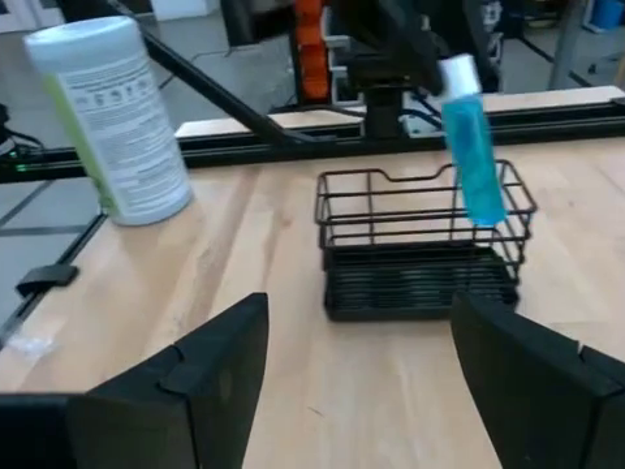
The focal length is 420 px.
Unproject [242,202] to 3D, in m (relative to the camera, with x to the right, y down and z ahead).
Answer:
(-0.086, -0.039, 0.519)

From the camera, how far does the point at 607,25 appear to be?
332.3 centimetres

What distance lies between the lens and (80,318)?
387mm

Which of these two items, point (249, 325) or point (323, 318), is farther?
point (323, 318)

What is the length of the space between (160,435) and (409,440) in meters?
0.248

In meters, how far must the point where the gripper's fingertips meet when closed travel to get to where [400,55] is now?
0.163

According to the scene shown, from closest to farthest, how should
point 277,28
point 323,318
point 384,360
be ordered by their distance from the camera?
point 277,28, point 384,360, point 323,318

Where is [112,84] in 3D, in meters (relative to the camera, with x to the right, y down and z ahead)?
(-0.196, -0.147, 0.412)

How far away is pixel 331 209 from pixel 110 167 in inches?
9.68

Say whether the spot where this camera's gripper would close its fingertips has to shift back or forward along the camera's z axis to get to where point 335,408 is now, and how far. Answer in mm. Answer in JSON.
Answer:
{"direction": "forward", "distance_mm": 176}

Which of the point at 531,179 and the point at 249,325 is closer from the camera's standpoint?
the point at 249,325

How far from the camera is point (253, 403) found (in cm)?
9.1

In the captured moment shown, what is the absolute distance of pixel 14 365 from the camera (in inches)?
13.79

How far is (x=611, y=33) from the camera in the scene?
339.8cm

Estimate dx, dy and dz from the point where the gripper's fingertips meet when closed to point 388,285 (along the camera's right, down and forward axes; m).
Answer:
(0.053, 0.025, 0.250)

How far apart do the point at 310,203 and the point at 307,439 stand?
0.930ft

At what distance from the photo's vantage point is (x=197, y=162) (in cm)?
60.7

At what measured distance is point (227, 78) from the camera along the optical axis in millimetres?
3553

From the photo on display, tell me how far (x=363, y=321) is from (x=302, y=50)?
229.6cm

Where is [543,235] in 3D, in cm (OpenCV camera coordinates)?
(22.5, 0.1, 40.3)

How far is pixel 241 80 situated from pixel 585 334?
3.537 meters

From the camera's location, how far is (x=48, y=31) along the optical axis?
421mm

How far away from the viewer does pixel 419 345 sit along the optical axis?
0.317 metres

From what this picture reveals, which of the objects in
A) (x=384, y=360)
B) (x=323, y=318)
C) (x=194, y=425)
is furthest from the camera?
(x=323, y=318)

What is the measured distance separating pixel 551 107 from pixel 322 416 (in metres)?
0.544

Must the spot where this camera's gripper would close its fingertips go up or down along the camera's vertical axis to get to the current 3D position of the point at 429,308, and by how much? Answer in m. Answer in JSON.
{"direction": "down", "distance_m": 0.039}

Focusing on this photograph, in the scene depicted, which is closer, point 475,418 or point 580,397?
point 580,397
